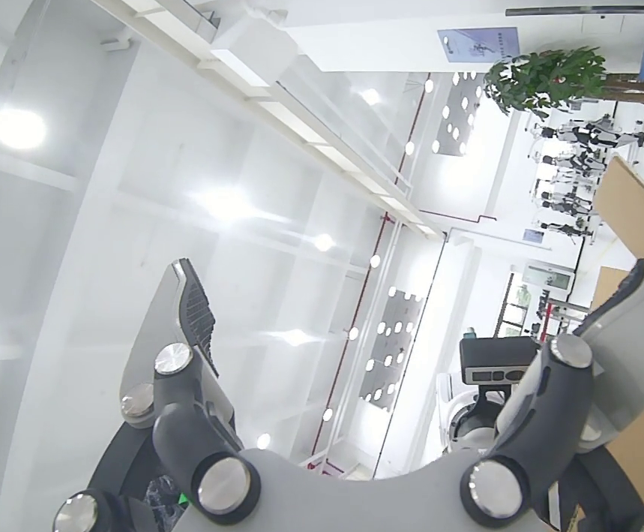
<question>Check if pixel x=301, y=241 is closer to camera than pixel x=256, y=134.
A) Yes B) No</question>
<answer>B</answer>
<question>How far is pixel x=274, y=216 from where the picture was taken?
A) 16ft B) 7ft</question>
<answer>A</answer>
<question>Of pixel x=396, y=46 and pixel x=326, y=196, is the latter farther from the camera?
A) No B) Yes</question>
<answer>B</answer>
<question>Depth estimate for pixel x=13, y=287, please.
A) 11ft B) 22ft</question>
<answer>A</answer>
